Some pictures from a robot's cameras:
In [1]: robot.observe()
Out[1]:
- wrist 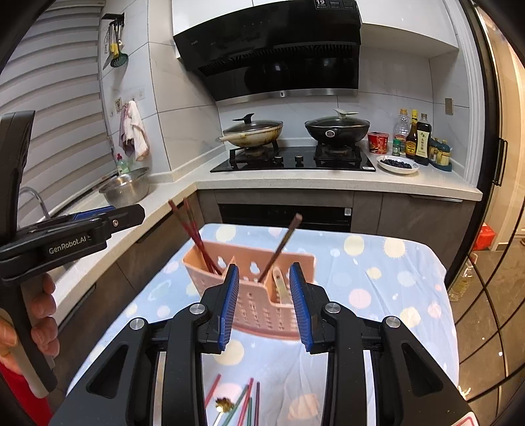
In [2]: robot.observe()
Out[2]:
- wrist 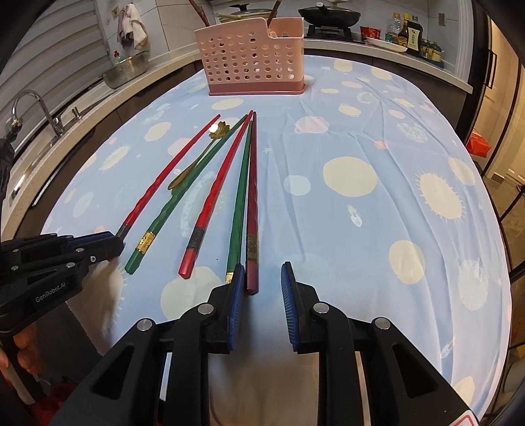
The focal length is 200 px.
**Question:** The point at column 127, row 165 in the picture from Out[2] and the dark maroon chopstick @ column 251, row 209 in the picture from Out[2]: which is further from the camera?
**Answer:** The point at column 127, row 165 in the picture from Out[2].

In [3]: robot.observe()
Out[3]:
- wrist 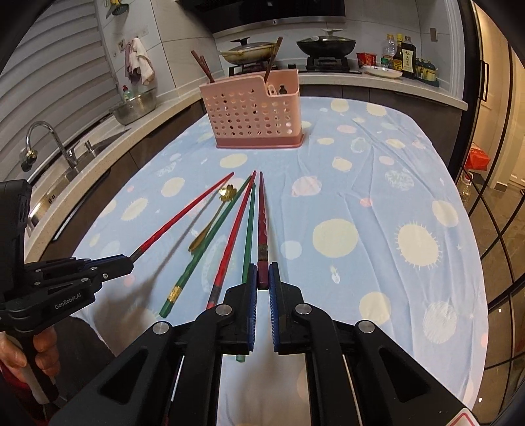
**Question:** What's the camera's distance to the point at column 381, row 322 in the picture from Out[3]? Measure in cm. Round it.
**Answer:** About 14 cm.

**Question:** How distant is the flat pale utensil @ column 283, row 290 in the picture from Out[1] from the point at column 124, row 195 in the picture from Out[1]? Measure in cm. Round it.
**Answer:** About 78 cm.

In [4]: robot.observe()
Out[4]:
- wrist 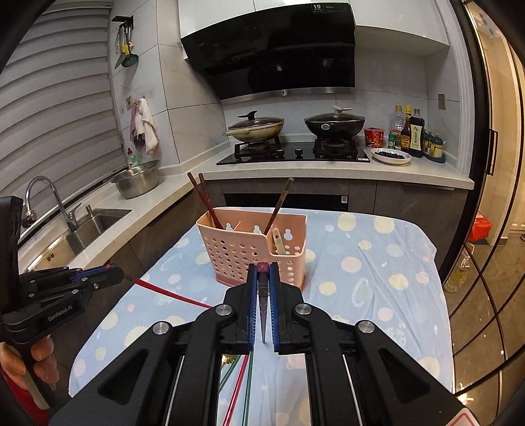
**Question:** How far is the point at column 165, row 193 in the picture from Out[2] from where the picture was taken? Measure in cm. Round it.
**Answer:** About 18 cm.

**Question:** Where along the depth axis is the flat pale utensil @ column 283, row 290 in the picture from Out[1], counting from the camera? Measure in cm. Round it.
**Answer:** About 30 cm.

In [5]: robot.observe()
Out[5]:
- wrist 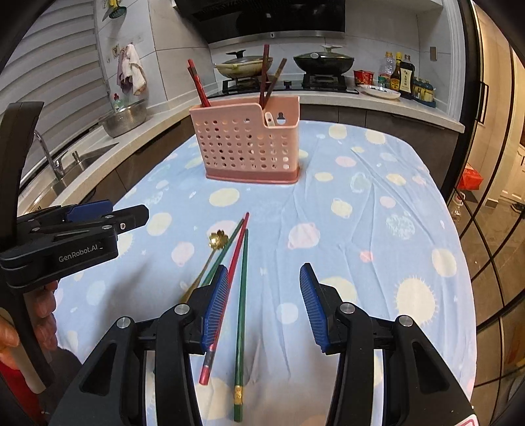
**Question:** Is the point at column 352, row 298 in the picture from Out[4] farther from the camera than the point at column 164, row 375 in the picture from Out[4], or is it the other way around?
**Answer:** The point at column 352, row 298 in the picture from Out[4].

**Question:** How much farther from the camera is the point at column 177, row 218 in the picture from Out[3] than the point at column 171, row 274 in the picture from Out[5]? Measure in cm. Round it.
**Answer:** 4 cm.

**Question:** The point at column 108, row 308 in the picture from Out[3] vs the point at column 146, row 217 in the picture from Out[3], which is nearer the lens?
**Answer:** The point at column 108, row 308 in the picture from Out[3].

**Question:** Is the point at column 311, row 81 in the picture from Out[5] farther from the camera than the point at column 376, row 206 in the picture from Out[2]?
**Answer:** Yes.

